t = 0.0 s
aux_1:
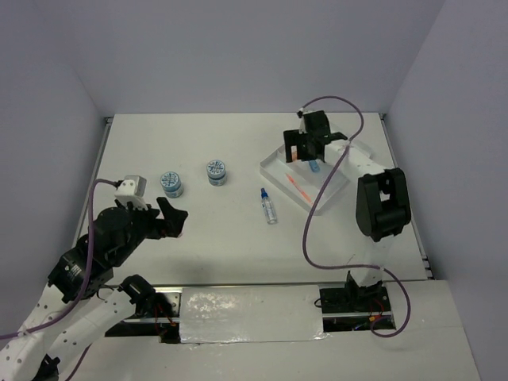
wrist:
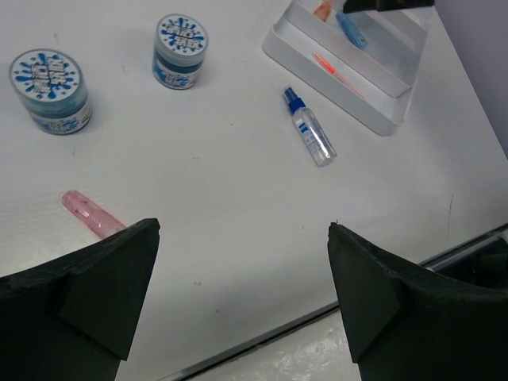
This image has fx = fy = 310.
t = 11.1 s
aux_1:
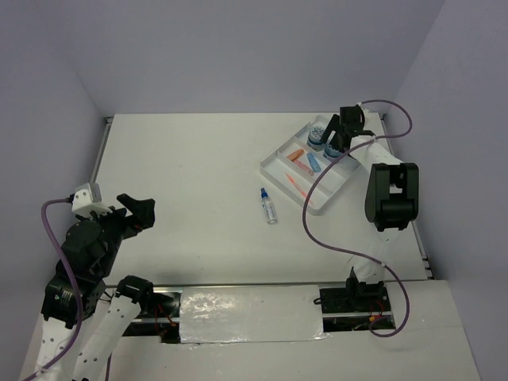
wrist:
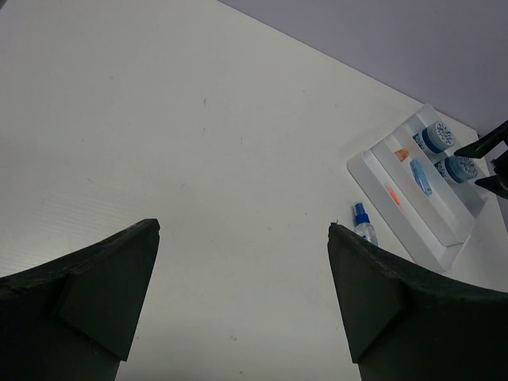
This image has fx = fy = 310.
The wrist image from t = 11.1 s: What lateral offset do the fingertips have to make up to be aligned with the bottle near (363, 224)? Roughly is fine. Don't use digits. Right one hundred ninety-one millimetres.
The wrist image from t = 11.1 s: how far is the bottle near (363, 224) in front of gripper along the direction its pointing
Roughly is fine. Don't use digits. Two hundred sixteen millimetres.
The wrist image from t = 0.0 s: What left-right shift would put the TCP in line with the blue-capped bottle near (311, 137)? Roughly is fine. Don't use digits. Right eighty-nine millimetres.
